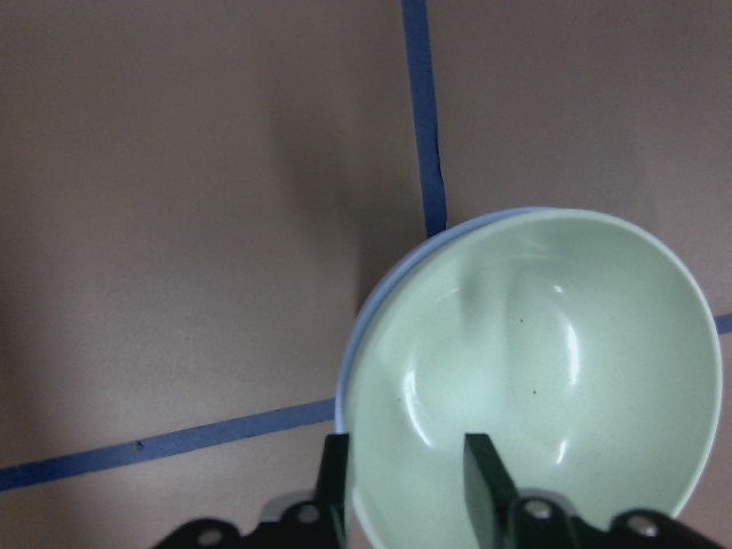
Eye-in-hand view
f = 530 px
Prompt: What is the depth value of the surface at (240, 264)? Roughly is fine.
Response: About 9 inches

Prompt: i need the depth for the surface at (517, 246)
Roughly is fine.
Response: About 8 inches

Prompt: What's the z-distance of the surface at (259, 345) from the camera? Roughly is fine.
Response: About 9 inches

